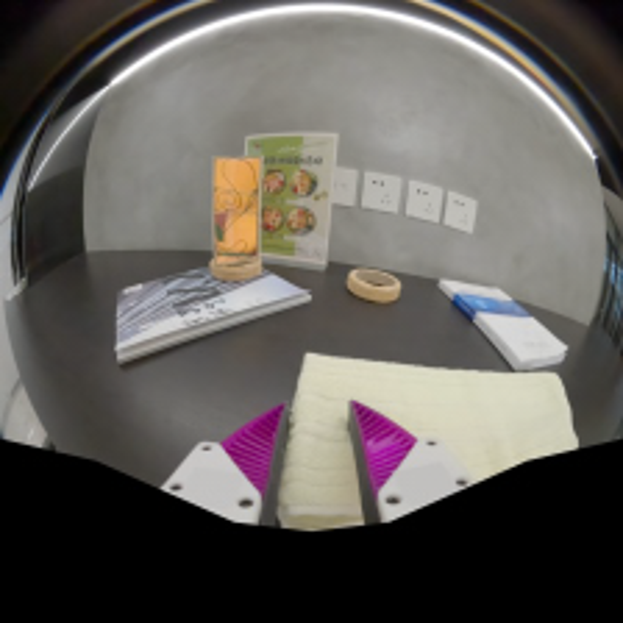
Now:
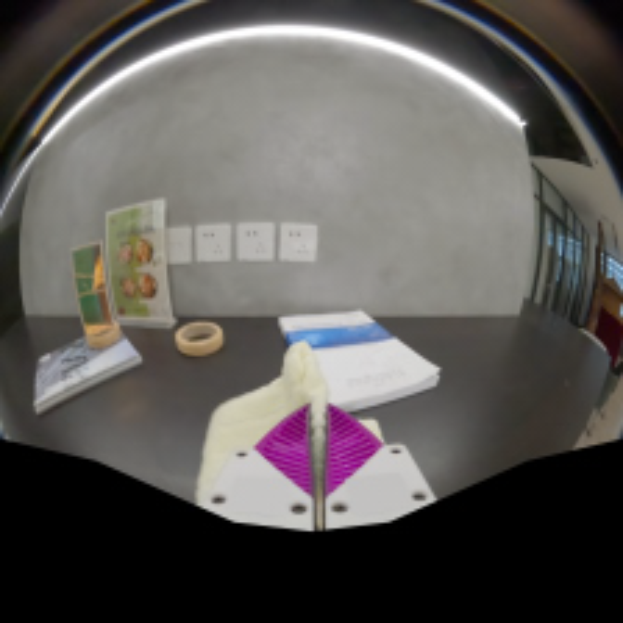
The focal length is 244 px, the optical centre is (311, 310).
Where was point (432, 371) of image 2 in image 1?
[562, 349]
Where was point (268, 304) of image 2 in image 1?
[424, 265]
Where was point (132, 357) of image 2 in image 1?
[297, 293]
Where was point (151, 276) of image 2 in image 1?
[308, 211]
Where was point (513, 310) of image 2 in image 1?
[586, 320]
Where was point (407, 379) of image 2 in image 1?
[552, 350]
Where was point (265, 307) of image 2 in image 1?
[421, 267]
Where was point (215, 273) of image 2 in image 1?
[378, 223]
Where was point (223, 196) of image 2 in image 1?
[396, 149]
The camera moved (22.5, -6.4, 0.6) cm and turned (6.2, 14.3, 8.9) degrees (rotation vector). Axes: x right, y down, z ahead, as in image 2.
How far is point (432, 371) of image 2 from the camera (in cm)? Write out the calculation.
In image 1: (562, 349)
Lens distortion: too large to triangulate
Depth ~ 36.2 cm
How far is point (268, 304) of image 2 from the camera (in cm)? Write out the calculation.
In image 1: (424, 265)
Lens distortion: too large to triangulate
Depth ~ 60.3 cm
